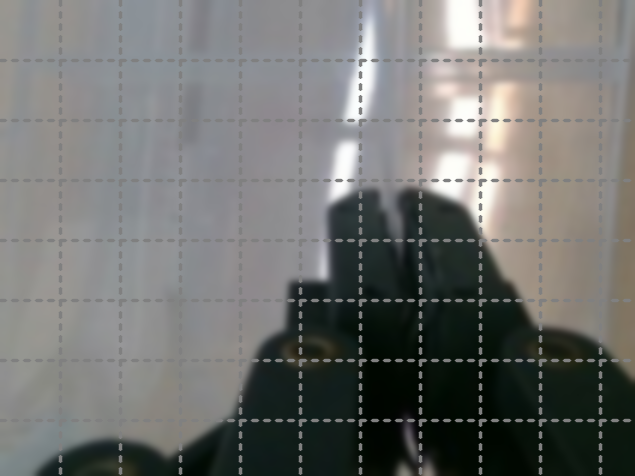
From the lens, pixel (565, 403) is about 6.4 cm away.
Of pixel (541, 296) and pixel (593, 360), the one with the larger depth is pixel (541, 296).
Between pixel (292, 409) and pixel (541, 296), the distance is 23.2 cm.
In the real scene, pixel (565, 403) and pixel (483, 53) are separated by 24.1 cm, point to point.
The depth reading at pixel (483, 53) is 28.1 cm.
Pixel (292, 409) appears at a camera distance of 6.5 cm.
